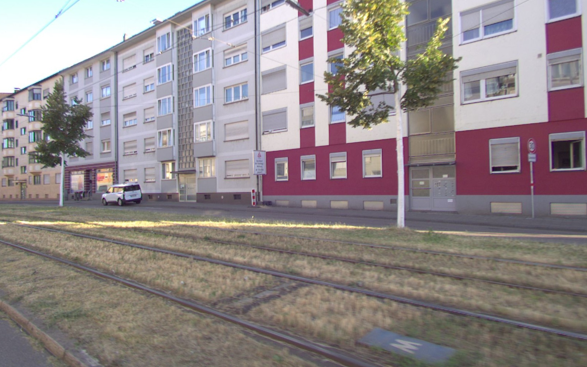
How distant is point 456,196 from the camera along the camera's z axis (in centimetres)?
1789

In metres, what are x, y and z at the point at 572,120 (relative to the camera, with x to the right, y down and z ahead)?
(11.02, -2.42, 15.16)

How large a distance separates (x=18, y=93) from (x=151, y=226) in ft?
183

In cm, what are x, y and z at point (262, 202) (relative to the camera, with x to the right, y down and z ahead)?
(-208, 123, 2381)

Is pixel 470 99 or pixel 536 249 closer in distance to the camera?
pixel 536 249

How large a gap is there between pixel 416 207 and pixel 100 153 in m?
33.5

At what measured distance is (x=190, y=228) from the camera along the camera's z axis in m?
10.2

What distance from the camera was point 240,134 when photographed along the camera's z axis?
26.5m

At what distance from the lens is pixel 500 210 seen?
16.7m

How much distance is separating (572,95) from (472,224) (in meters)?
6.62

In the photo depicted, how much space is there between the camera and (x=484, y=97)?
55.7 ft

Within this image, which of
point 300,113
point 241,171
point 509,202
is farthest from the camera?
point 241,171

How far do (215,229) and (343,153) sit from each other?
13.0 metres

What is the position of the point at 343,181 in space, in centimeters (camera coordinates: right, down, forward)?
(287, -12, 2132)

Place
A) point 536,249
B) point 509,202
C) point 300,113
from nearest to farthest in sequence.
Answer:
point 536,249, point 509,202, point 300,113

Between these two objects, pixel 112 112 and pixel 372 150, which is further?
pixel 112 112

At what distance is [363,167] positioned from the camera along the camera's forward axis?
20.5 meters

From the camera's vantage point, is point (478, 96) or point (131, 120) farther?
point (131, 120)

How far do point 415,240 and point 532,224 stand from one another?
8.10 m

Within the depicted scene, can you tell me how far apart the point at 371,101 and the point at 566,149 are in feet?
50.4

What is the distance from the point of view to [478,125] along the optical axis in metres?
17.1

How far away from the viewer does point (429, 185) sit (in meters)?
18.6

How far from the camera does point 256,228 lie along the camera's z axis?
10.4 metres
